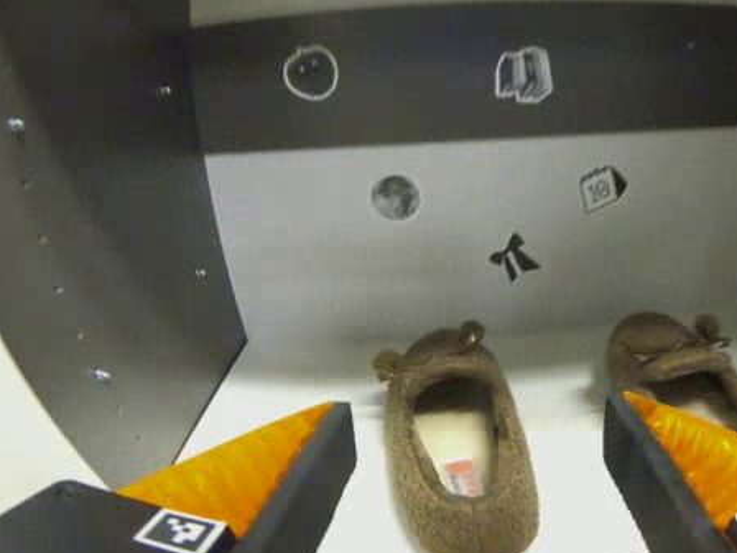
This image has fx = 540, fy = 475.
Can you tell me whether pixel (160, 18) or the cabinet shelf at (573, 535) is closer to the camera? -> The cabinet shelf at (573, 535), I think.
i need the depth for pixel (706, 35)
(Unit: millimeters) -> About 316 millimeters.
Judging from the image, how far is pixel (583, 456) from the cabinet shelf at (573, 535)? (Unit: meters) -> I get 0.075 meters.
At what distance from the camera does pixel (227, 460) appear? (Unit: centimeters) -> Its depth is about 12.4 centimeters.
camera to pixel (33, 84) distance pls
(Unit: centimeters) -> That's 21.0 centimeters.
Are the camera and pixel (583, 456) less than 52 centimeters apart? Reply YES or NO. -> YES
